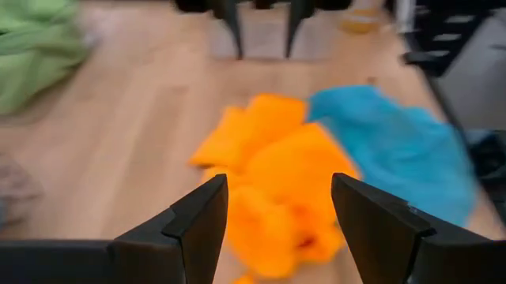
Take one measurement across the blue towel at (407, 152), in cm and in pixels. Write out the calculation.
Actual size ≈ 21.7 cm
Opposite edges: (310, 103), (477, 188)
Size in pixels = √((477 - 310)² + (188 - 103)²) = 187 px
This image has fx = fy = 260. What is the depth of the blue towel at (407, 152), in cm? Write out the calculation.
Distance from the camera = focal length · actual size / size in pixels = 260 · 21.7 / 187 = 30.2 cm
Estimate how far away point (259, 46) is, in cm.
47.5
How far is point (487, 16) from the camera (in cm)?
56.4
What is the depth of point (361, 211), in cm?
8.0
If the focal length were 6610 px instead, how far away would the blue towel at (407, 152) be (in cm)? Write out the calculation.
Distance from the camera = focal length · actual size / size in pixels = 6610 · 21.7 / 187 = 767.0 cm
